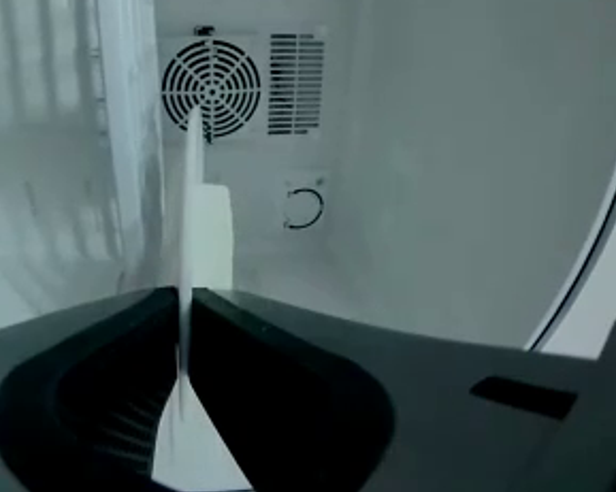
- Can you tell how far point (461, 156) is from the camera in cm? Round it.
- Approximately 22cm.
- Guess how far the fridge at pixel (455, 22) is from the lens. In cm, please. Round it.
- Approximately 18cm.
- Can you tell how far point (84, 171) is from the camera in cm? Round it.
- Somewhere near 24cm.
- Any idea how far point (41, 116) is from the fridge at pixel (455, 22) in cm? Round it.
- Looks like 34cm.
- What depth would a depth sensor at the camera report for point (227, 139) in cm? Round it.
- 28cm from the camera.
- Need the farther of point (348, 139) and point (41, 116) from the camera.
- My answer is point (348, 139).
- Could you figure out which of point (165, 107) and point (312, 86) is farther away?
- I'd go with point (312, 86).
